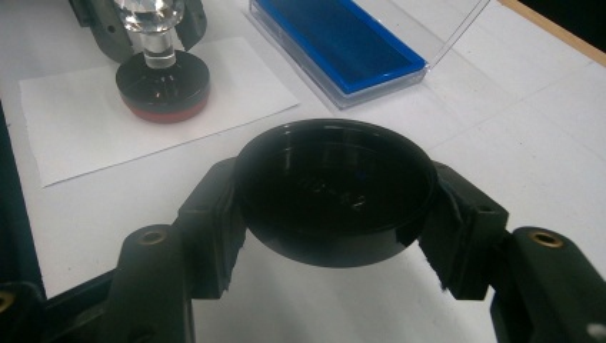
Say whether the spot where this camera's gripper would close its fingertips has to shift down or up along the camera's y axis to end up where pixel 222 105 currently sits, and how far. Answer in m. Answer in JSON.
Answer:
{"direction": "up", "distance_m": 0.052}

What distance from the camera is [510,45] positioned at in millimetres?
321

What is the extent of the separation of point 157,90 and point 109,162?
0.046 m

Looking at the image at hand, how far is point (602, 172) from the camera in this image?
0.747ft

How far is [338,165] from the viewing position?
0.306 ft

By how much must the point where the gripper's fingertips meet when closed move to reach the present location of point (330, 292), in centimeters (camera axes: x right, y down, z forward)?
(0.4, 4.7, 3.0)

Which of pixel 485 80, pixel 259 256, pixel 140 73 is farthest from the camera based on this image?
pixel 485 80

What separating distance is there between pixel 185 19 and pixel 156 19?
1.03 inches

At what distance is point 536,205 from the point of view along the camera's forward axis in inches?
7.75

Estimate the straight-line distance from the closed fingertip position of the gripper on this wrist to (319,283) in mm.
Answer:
54

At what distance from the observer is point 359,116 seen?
8.47 inches

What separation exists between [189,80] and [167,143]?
38 mm

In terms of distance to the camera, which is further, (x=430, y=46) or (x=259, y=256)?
(x=430, y=46)

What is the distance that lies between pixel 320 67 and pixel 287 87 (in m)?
0.027

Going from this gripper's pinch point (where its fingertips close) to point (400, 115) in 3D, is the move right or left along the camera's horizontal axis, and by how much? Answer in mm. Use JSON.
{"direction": "right", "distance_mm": 63}

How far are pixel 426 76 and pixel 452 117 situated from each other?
0.159ft

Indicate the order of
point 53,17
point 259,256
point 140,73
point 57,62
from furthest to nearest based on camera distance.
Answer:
point 53,17 → point 57,62 → point 140,73 → point 259,256

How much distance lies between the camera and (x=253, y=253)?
14.7cm

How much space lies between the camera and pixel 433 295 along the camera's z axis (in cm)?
15.0

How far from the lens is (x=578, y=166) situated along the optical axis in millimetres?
226

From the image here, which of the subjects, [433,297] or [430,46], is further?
[430,46]

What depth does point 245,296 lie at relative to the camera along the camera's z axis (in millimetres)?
136

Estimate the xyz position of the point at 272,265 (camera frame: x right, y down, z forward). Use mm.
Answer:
(-14, 44, 146)

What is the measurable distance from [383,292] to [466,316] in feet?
0.137

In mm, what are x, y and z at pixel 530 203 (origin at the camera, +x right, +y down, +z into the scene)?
(147, 20, 197)

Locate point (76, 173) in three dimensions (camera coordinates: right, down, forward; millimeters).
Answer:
(-114, 1, 156)

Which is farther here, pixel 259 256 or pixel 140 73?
pixel 140 73
